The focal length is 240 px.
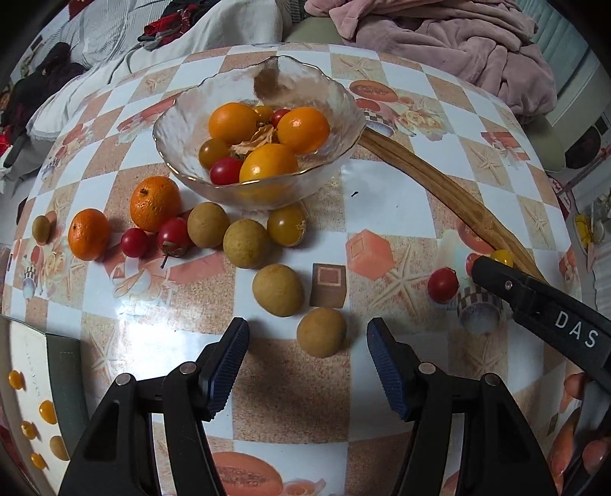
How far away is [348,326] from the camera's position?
12.7cm

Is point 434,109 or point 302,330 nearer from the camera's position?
point 302,330

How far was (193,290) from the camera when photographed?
128 mm

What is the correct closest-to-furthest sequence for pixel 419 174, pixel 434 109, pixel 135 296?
pixel 135 296 < pixel 419 174 < pixel 434 109

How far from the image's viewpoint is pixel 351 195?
0.153m

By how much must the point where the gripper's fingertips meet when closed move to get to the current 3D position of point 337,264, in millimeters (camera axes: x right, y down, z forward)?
(18, -32, 7)

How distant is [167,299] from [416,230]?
168mm

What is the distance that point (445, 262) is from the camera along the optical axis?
142 mm

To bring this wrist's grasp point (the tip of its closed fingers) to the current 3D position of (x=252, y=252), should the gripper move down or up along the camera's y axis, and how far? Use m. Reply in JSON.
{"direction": "up", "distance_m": 0.039}

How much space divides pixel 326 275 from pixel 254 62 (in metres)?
0.261

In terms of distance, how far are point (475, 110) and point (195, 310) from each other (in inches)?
15.04

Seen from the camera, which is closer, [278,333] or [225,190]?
[225,190]

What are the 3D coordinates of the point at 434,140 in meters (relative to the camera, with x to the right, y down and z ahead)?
(0.121, -0.115, 0.181)

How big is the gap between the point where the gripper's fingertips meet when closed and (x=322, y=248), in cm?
4.4

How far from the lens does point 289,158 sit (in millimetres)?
121

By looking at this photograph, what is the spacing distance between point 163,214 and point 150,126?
140 mm

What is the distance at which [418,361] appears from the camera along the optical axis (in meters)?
0.078

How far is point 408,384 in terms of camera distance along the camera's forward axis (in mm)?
67

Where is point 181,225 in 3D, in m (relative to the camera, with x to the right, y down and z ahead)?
(-0.074, -0.020, 0.122)

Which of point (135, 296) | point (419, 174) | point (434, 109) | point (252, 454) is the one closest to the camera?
point (252, 454)

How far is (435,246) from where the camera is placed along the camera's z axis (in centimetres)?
14.6

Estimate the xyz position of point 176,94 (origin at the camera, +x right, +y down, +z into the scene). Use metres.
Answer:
(-0.150, -0.191, 0.187)

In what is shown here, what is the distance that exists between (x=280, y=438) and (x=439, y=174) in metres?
0.212

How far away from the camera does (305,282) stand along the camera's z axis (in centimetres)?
13.3

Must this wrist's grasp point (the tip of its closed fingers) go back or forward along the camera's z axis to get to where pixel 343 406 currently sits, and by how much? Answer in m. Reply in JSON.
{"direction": "back", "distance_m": 0.018}

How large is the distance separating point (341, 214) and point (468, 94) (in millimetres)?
309
